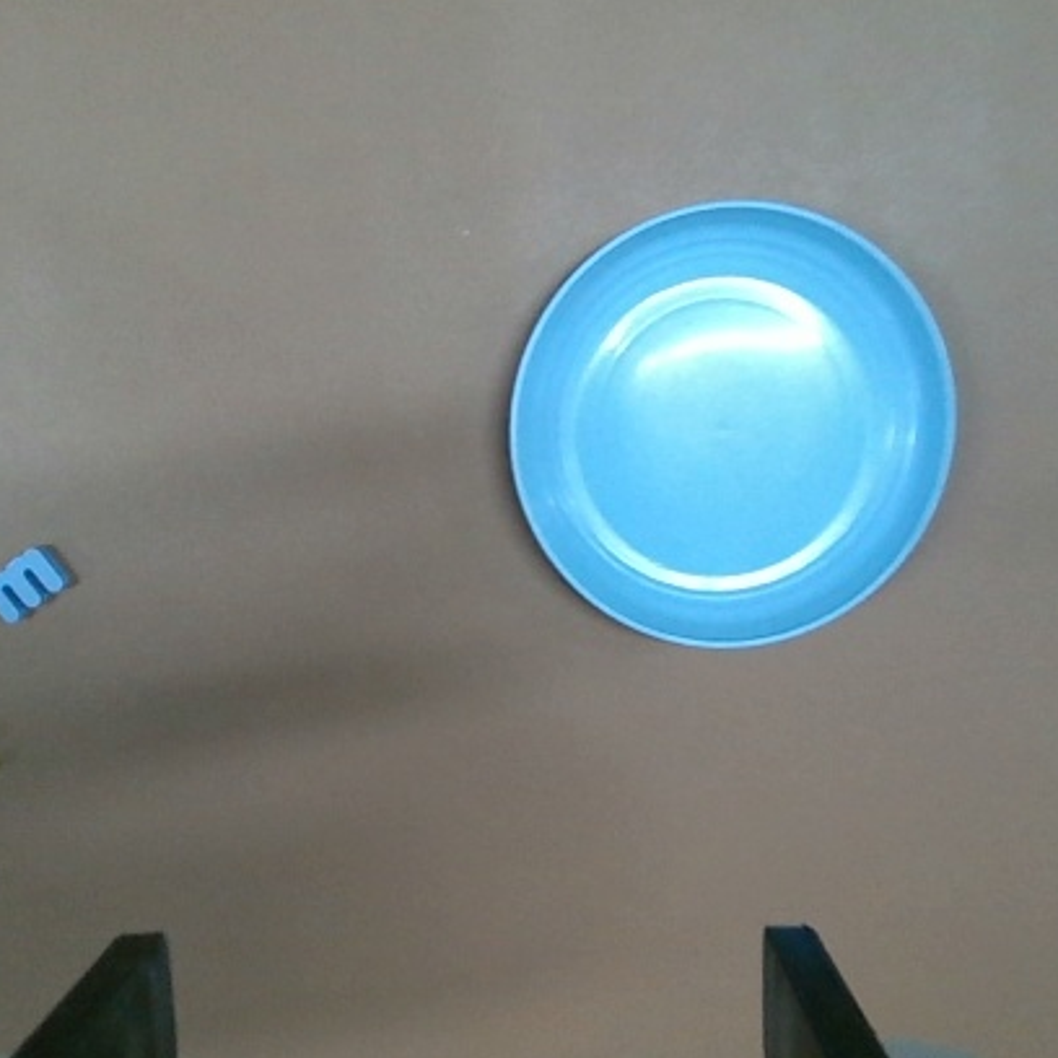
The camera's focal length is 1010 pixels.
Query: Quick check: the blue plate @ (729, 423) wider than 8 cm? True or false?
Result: True
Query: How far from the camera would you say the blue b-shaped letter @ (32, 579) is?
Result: 48.1 cm
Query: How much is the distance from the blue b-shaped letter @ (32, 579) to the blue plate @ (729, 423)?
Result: 34.0 cm
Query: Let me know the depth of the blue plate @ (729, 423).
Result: 46.4 cm
